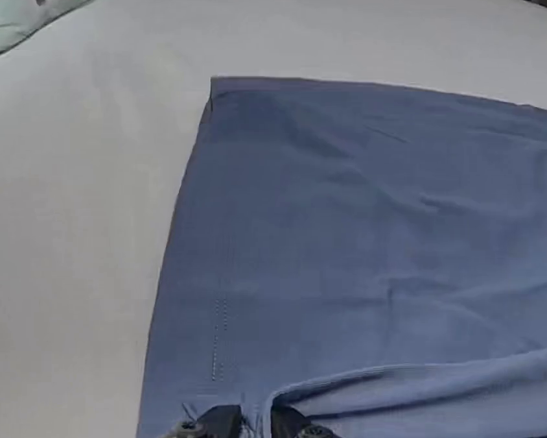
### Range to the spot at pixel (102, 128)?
Estimated at 24 cm.

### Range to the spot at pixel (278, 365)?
Estimated at 13 cm.

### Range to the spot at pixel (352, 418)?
Estimated at 11 cm.

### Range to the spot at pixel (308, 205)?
Estimated at 18 cm.

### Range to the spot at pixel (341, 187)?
Estimated at 19 cm.

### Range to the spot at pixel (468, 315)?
Estimated at 14 cm.

